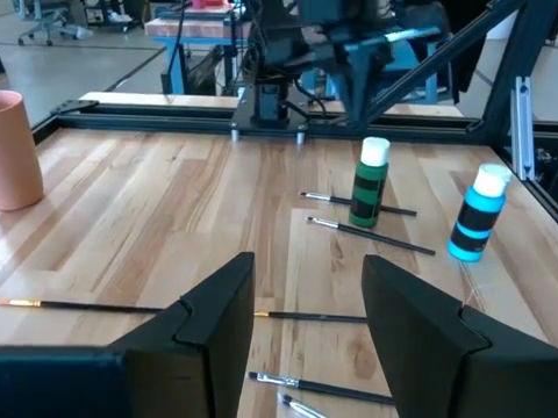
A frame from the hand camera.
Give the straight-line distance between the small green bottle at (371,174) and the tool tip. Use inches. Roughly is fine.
12
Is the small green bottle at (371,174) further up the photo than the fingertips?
yes
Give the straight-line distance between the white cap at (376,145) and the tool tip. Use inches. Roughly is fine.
12
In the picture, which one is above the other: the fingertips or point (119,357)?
the fingertips
